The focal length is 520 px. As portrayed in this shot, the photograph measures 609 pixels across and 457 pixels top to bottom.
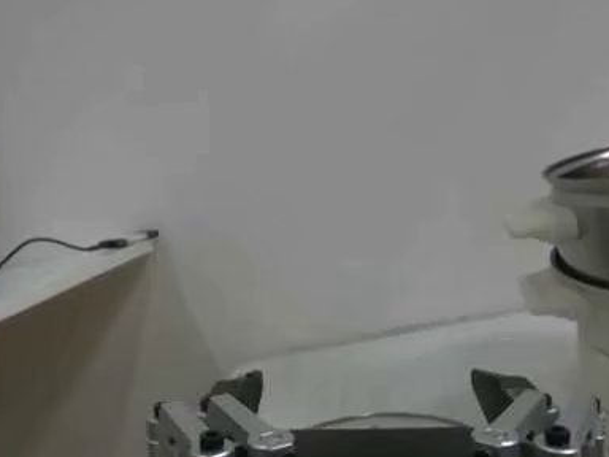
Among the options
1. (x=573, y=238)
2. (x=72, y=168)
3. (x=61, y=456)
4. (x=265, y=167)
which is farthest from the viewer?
(x=61, y=456)

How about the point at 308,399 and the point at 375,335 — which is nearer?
the point at 308,399

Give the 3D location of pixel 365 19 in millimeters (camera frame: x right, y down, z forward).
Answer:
(81, -269, 686)

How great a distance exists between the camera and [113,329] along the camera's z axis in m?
0.83

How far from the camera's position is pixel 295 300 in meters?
0.77

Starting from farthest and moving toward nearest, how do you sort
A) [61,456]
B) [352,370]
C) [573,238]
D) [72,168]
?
[61,456] → [72,168] → [352,370] → [573,238]

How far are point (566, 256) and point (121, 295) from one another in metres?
0.66

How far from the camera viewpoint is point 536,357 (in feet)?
1.86

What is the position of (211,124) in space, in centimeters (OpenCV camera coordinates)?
(-12.8, -14.4, 74.7)

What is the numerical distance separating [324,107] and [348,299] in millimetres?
271

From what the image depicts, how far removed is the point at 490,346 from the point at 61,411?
27.68 inches

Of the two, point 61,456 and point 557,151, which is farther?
point 61,456

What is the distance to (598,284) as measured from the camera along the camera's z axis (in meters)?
0.33

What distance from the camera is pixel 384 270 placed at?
737 mm

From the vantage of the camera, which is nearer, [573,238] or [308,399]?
[573,238]

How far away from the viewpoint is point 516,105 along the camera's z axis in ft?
2.19

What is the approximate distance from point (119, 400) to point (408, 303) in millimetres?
494

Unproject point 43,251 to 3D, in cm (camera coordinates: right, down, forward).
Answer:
(-39.0, 3.6, 80.8)

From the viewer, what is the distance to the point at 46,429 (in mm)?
889

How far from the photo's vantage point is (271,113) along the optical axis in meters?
0.73

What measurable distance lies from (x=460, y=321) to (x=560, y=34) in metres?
0.40

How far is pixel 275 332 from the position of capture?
0.78 m

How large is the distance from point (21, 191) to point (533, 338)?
762mm
